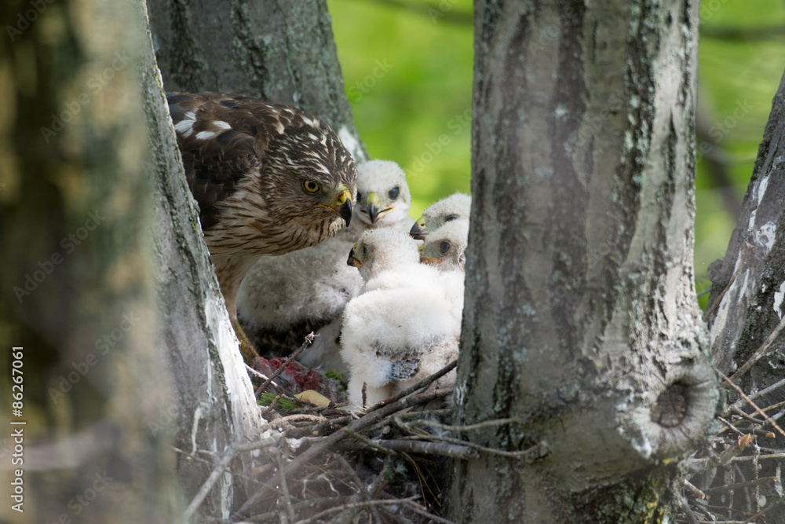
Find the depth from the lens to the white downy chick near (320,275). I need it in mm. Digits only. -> 1211
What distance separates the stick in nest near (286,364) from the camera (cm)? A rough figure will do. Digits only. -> 91
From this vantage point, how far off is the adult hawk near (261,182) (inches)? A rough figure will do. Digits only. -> 45
